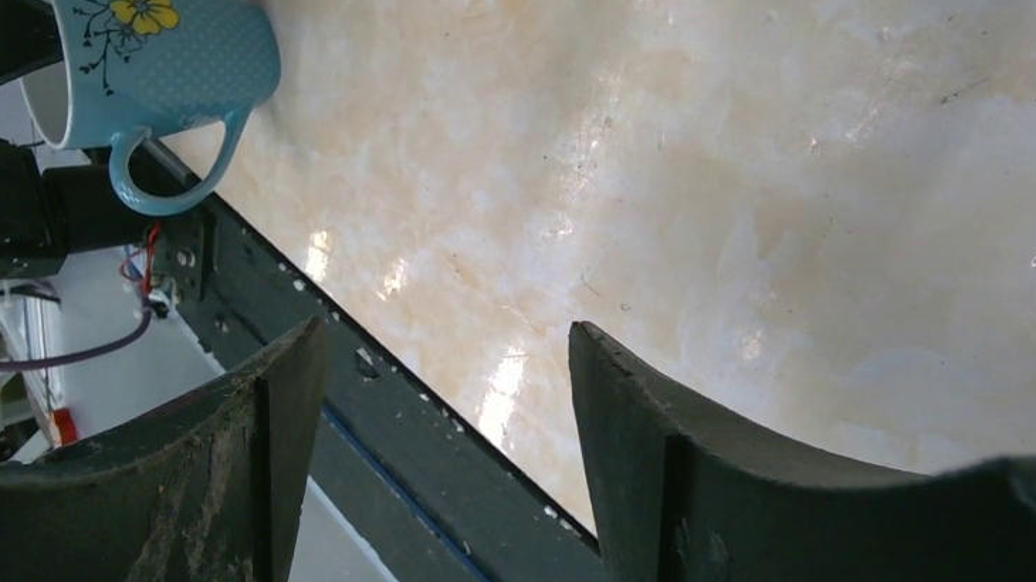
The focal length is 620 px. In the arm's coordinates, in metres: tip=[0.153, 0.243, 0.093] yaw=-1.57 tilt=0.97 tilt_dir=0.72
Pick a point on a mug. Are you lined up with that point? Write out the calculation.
Mug: at (168, 68)
Spot straight below the gripper: (619, 274)
Offset right in the picture ≈ -0.191 m
Offset up in the picture ≈ 0.073 m
Picture right, in the arm's axes = (cos(yaw), sin(yaw)) = (cos(-1.57), sin(-1.57)) = (0.001, -1.000)
Picture up, in the arm's axes = (-sin(yaw), cos(yaw)) = (1.000, 0.001)
Move = offset right × picture right + offset up × picture up = -0.191 × (0.001, -1.000) + 0.073 × (1.000, 0.001) = (0.073, 0.191) m
Goal = tip + move = (0.153, 0.243) + (0.073, 0.191) = (0.226, 0.434) m
Length of the move = √(0.073² + 0.191²) = 0.204 m
Lined up (within 0.02 m)? 0.204 ≥ 0.02, so no
